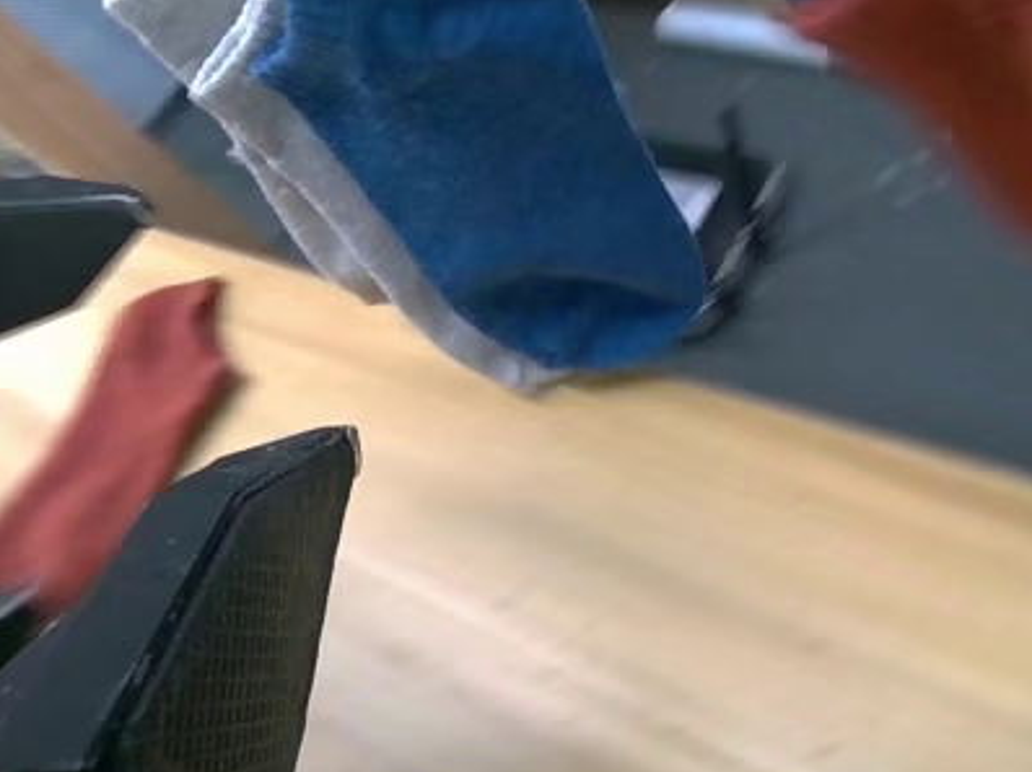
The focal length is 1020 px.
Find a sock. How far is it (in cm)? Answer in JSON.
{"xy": [439, 50], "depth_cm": 25.8}
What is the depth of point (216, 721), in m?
0.069
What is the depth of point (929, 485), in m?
0.298
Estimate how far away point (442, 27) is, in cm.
25.6
